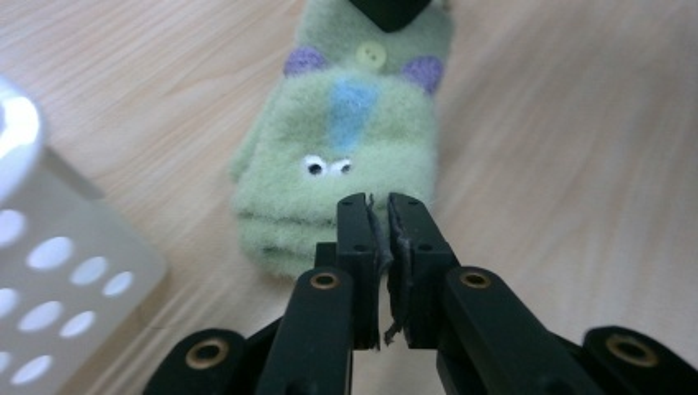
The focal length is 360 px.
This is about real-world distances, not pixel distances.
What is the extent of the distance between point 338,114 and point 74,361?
0.381 ft

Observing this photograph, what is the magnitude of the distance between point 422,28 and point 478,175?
7.2 centimetres

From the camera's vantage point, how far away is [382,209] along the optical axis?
0.097 meters

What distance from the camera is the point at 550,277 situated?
0.135 meters

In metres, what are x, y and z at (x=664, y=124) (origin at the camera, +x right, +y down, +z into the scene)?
(0.154, -0.035, 0.172)

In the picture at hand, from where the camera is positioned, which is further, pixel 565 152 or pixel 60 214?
pixel 565 152

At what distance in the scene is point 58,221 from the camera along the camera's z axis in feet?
0.275

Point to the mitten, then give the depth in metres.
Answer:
[341, 175], 0.101 metres

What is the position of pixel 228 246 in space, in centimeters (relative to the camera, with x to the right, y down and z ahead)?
(-4.8, 2.0, 14.2)

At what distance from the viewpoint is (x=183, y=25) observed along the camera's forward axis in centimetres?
21.3

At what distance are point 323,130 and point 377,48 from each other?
0.101 ft

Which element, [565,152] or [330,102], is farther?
[565,152]

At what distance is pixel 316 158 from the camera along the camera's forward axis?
0.103 meters

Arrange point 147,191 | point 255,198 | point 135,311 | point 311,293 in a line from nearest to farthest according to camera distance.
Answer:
point 311,293 → point 255,198 → point 135,311 → point 147,191

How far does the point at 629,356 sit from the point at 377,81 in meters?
0.088

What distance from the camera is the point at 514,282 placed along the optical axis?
5.29 inches

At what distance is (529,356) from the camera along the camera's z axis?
1.94 inches

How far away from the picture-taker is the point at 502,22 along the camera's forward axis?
0.693 ft
